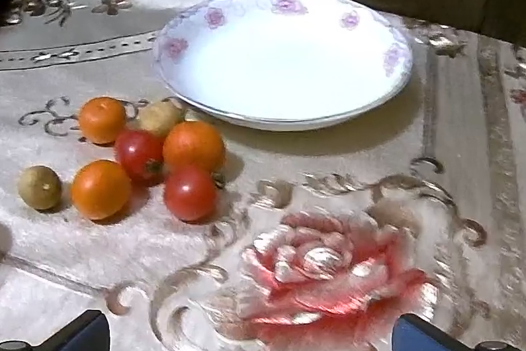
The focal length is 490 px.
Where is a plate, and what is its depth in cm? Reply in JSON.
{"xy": [284, 58], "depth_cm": 36.0}
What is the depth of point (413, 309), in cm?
22.1
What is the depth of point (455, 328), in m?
0.213
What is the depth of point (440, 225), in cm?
25.7
